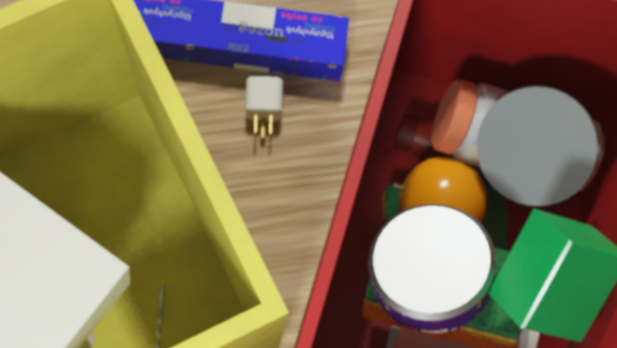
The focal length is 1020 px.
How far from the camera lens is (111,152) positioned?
0.866 meters

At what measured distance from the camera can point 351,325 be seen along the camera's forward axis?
83.8 centimetres

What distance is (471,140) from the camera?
2.514ft

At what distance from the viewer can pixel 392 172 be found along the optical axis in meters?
0.874

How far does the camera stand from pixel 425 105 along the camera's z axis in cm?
89.1

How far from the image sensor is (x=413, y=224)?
2.296 feet

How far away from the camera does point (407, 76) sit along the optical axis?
2.945 ft

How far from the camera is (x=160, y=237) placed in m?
0.849

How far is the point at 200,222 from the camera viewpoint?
2.801 ft
